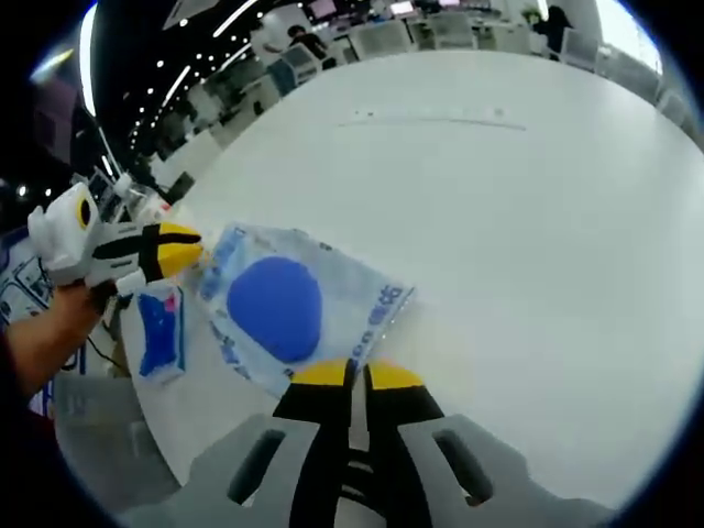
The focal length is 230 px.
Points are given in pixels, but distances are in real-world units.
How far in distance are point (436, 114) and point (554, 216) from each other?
0.217 meters

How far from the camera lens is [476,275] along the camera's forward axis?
14.2 centimetres

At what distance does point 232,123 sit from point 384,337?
5.272 meters

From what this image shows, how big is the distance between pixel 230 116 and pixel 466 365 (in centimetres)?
559.9

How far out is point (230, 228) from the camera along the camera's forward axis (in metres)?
0.234

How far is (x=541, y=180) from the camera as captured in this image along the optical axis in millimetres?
156

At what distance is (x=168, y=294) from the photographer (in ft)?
0.885

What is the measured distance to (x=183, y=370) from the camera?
0.619 ft

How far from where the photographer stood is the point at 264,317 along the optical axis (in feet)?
0.571

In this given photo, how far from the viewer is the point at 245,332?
0.580ft

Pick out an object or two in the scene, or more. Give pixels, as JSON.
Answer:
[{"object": "small blue packet", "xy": [161, 334]}]

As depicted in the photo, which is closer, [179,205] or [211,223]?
[179,205]

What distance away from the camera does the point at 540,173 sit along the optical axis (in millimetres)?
160

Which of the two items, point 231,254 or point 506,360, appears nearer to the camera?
point 506,360

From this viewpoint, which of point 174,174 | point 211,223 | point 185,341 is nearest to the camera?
point 185,341

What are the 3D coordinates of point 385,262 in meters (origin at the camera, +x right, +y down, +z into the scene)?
(0.022, 0.002, 0.174)

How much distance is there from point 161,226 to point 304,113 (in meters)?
0.424

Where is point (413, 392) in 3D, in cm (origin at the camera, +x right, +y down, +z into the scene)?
(2.3, 5.3, 8.1)
